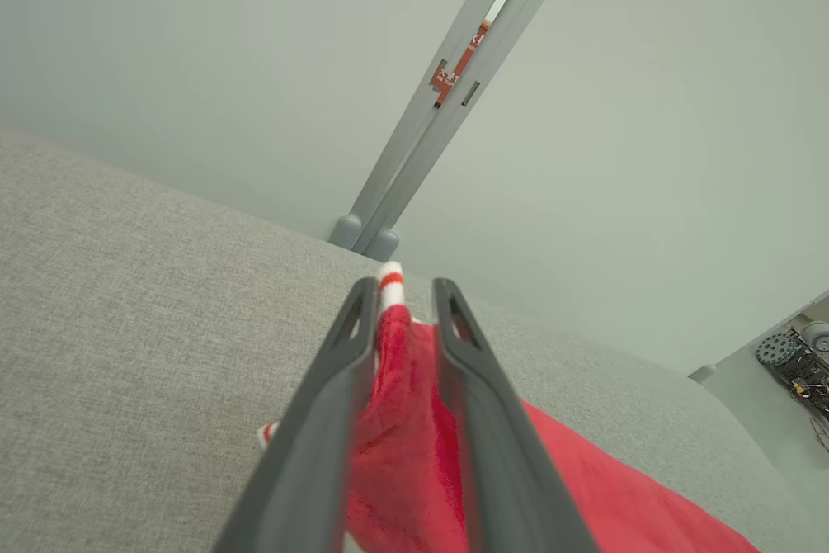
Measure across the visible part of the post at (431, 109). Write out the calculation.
True size ~ 8.0 cm
Edge pixels: (411, 97), (460, 126)
Apparent size = sqrt((460 - 411)**2 + (126 - 97)**2) = 57 px
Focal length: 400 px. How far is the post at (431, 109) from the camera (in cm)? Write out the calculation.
Depth = focal length * true size / apparent size = 400 * 8.0 / 57 = 56.1 cm
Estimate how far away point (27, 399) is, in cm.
15.9
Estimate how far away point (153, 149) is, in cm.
56.1
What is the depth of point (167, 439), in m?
0.175
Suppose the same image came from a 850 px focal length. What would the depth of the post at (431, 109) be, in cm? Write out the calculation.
Depth = focal length * true size / apparent size = 850 * 8.0 / 57 = 119.3 cm
